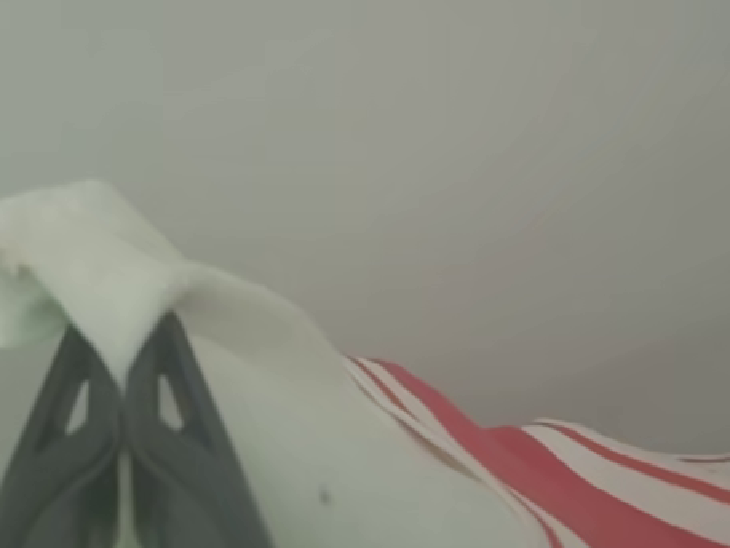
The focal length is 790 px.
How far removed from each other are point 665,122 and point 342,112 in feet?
0.408

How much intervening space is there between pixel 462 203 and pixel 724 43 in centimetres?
10.8

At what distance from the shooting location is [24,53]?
0.812 ft

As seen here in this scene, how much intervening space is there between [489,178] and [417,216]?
3.0cm

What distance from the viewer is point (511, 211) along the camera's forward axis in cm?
32.9

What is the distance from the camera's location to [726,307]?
380 mm

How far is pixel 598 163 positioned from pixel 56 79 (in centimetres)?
20.7

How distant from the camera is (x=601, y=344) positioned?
37.1cm

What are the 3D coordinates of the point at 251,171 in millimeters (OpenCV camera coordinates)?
(-42, -38, 291)

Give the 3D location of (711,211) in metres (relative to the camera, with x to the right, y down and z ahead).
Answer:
(0.134, -0.025, 0.354)

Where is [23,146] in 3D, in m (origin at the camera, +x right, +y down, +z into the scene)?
(-0.121, -0.046, 0.261)

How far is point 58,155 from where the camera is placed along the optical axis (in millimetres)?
266

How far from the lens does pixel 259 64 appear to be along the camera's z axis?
0.274m

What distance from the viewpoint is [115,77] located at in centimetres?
26.1

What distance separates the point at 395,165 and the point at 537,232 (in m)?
0.068

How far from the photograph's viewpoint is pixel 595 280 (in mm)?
355

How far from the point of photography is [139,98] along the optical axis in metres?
0.266
